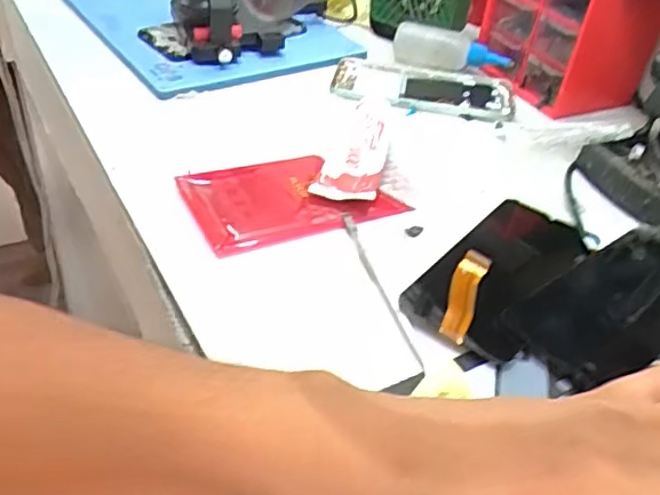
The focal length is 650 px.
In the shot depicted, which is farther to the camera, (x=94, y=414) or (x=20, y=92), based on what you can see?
(x=20, y=92)

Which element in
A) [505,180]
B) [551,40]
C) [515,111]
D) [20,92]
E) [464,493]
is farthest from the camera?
[20,92]

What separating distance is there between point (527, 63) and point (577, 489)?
516mm

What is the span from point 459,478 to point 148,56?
0.52m

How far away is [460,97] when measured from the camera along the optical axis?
595 millimetres

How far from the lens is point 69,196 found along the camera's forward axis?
90.4 centimetres

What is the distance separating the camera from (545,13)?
574 mm

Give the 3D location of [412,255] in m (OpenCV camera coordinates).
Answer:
(0.055, 0.005, 0.436)

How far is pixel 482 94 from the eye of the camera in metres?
0.60

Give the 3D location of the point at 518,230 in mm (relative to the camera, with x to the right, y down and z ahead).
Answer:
(193, -18, 666)

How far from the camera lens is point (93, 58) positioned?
0.58 m

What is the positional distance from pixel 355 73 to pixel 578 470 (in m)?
0.51

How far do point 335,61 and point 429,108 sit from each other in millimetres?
110

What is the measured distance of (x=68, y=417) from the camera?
0.24m

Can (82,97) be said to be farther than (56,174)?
No

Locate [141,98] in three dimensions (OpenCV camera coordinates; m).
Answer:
(-0.165, -0.130, 0.569)

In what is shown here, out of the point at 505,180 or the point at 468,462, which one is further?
the point at 505,180

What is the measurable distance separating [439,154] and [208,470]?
0.35 m

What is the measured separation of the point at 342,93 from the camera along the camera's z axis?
1.924 feet

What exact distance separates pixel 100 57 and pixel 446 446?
0.51 metres

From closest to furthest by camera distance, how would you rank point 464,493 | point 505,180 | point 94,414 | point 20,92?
point 464,493 < point 94,414 < point 505,180 < point 20,92

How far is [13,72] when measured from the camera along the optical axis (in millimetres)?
773

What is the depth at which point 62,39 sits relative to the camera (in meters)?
0.59
